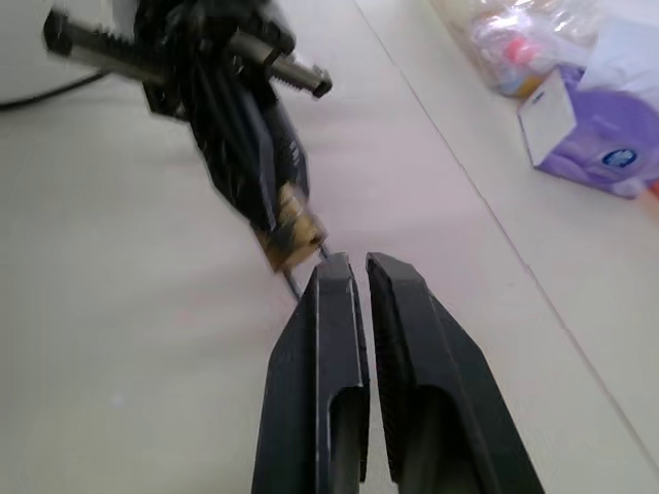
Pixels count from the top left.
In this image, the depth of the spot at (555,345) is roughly 251 millimeters.
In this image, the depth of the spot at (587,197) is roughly 348 millimeters.
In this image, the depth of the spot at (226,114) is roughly 135 millimeters.
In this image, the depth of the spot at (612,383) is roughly 243 millimeters.
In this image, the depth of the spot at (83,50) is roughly 126 millimeters.
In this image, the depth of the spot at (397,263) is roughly 87 millimeters.
